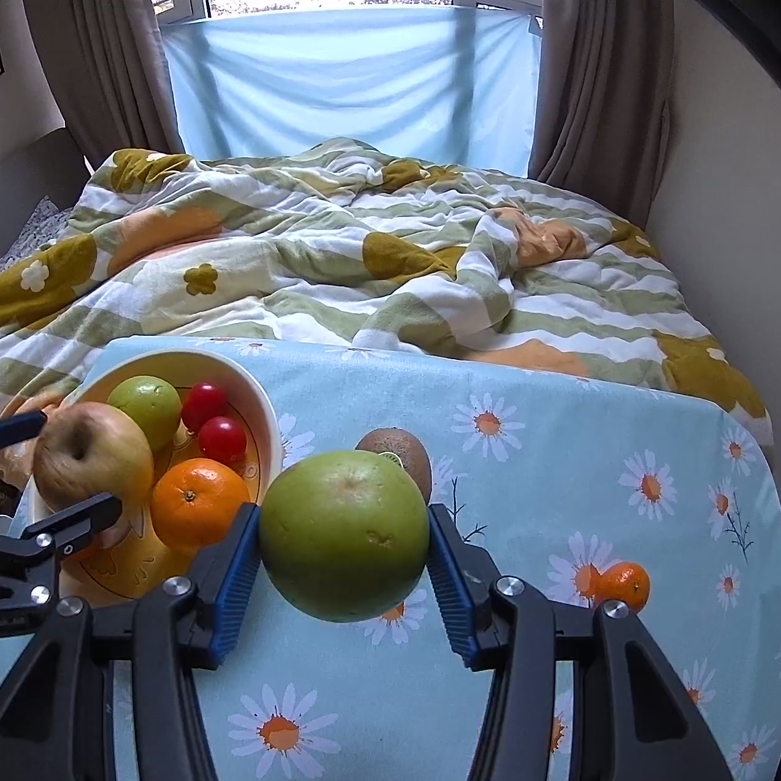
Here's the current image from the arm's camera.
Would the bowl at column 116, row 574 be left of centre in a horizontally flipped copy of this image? no
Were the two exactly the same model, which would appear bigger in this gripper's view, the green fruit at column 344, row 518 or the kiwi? the green fruit
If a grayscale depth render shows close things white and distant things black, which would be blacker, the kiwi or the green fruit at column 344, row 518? the kiwi
